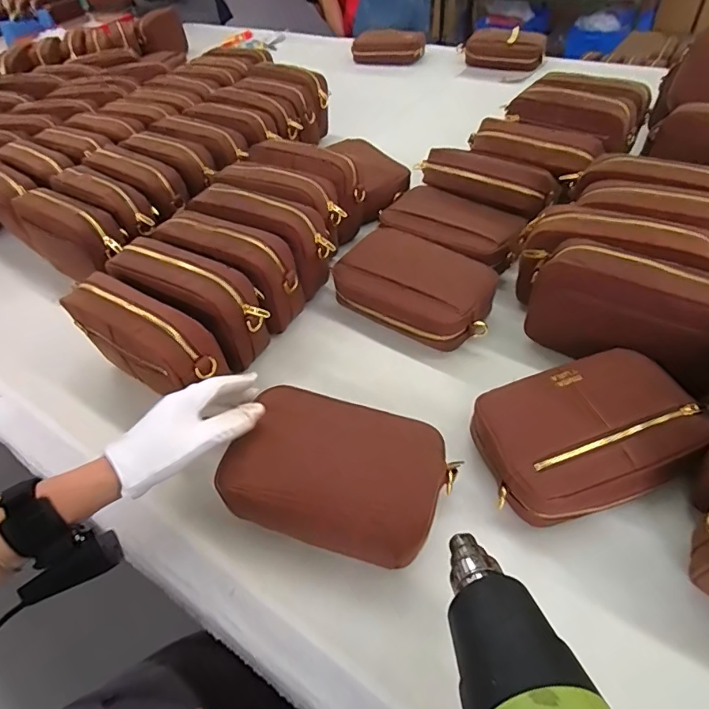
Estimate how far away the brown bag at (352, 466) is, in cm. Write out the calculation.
Endpoints: (225, 450), (433, 520)
Actual span ≈ 19.8 cm
Span in pixels = √((433 − 225)² + (520 − 450)²) = 219 px
Focal length ≈ 460 px
Depth = focal length × actual span ÷ span in pixels = 460 × 19.8 ÷ 219 = 41.6 cm
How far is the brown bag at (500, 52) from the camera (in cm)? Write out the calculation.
Endpoints: (463, 46), (545, 51)
Actual span ≈ 20.2 cm
Span in pixels = √((545 − 463)² + (51 − 46)²) = 82 px
Depth = focal length × actual span ÷ span in pixels = 460 × 20.2 ÷ 82 = 113.3 cm
